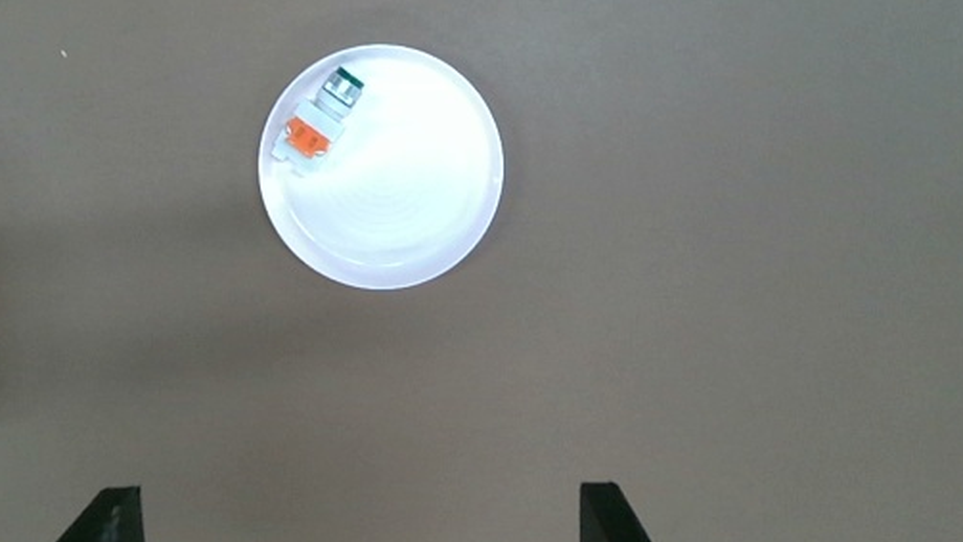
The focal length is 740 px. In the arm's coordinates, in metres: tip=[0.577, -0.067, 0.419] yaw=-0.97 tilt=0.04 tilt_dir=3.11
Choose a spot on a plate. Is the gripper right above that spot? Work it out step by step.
Plate: pixel (416, 219)
Going straight down, the gripper lands at: (403, 225)
Error right in the picture ≈ 0.011 m
Error up in the picture ≈ 0.005 m
Picture right, in the arm's axes = (cos(yaw), sin(yaw)) = (cos(-0.97), sin(-0.97)) = (0.565, -0.825)
Picture up, in the arm's axes = (-sin(yaw), cos(yaw)) = (0.825, 0.565)
Move = error right × picture right + error up × picture up = 0.011 × (0.565, -0.825) + 0.005 × (0.825, 0.565) = (0.010, -0.006) m
Target = tip + move = (0.577, -0.067) + (0.010, -0.006) = (0.587, -0.073) m
Distance to move = √(0.010² + (-0.006)²) = 0.012 m
Lined up (within 0.02 m)? 0.012 < 0.02, so yes
